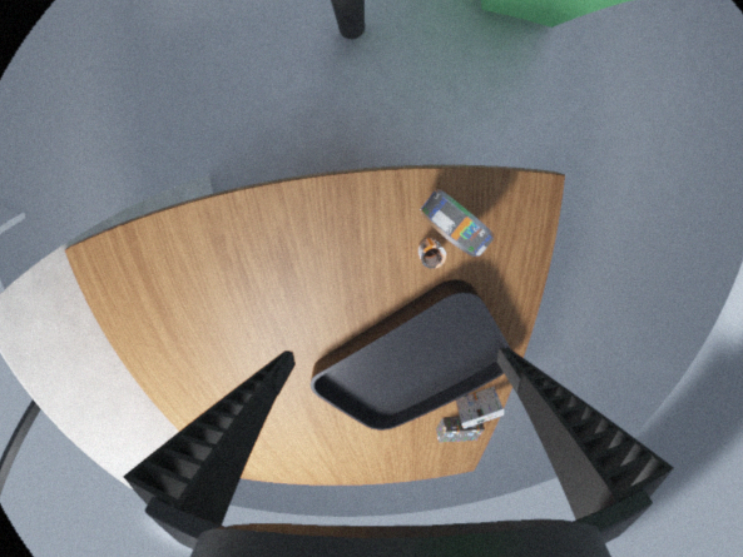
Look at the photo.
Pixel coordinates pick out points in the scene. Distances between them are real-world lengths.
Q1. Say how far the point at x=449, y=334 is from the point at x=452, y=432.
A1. 26.8 cm.

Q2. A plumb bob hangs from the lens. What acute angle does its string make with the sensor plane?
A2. 61 deg.

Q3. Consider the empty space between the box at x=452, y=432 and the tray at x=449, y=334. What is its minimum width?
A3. 9.2 cm.

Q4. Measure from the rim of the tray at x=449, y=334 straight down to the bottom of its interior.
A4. 3.1 cm.

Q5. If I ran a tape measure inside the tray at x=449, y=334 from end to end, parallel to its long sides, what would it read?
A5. 30.3 cm.

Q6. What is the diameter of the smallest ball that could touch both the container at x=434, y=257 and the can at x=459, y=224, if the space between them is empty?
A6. 1.9 cm.

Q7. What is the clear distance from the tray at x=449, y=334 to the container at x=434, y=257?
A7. 4.4 cm.

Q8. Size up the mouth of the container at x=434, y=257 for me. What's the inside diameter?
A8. 2.5 cm.

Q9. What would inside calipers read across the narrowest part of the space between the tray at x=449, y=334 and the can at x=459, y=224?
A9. 6.1 cm.

